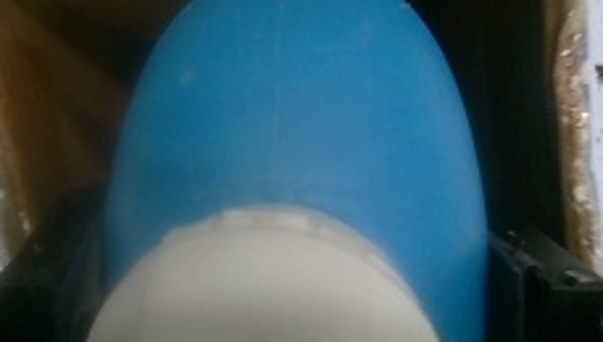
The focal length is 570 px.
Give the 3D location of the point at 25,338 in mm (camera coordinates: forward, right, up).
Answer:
(68, -35, -21)

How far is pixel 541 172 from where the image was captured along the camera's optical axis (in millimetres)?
86

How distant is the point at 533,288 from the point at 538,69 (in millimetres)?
38

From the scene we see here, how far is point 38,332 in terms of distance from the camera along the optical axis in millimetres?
68

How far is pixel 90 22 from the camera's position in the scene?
138 mm

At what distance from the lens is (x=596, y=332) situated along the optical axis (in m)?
0.078

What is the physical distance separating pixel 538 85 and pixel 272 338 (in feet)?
0.216

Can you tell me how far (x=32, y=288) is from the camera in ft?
0.219

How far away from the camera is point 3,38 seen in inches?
3.96

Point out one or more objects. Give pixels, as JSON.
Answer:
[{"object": "bottle", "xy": [304, 190]}]

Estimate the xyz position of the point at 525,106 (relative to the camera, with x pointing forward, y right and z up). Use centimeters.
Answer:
(9.1, 3.3, 0.9)

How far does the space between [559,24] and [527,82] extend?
0.042 ft

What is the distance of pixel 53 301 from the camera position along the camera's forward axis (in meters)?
0.067

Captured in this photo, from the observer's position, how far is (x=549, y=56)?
95mm

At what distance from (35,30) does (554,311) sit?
0.104m
